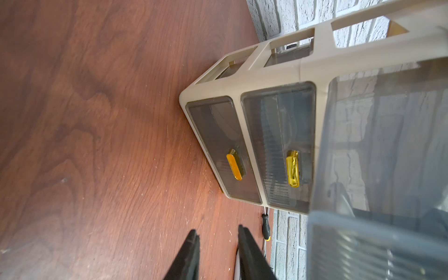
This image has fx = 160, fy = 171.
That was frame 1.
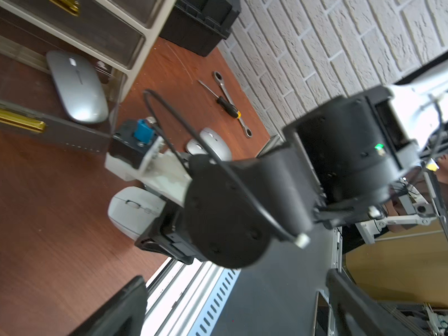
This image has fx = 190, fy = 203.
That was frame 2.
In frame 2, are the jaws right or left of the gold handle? Right
